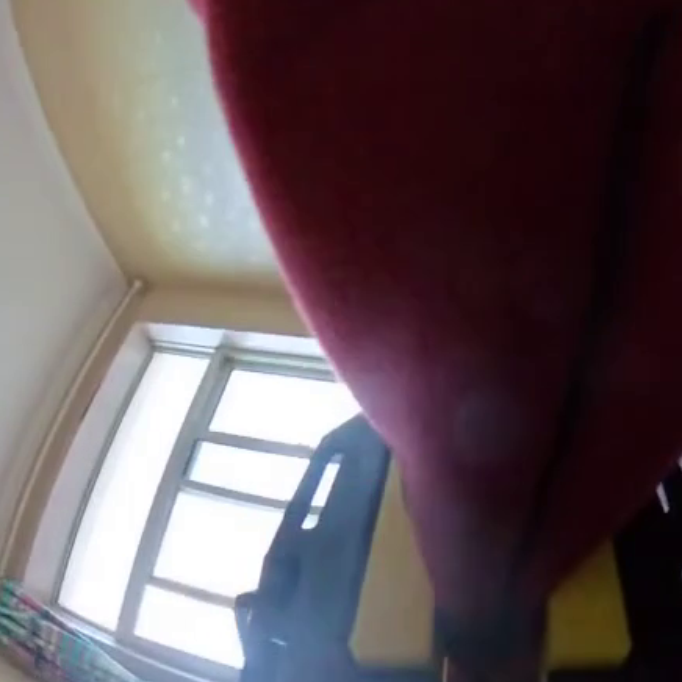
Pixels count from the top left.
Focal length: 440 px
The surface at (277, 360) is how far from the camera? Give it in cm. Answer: Approx. 238.9 cm.
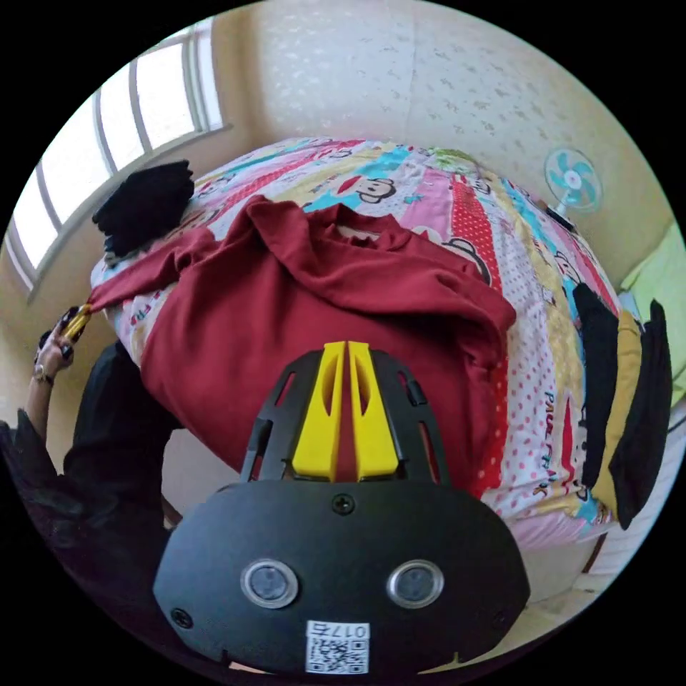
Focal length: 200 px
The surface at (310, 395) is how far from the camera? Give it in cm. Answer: Approx. 8.3 cm.
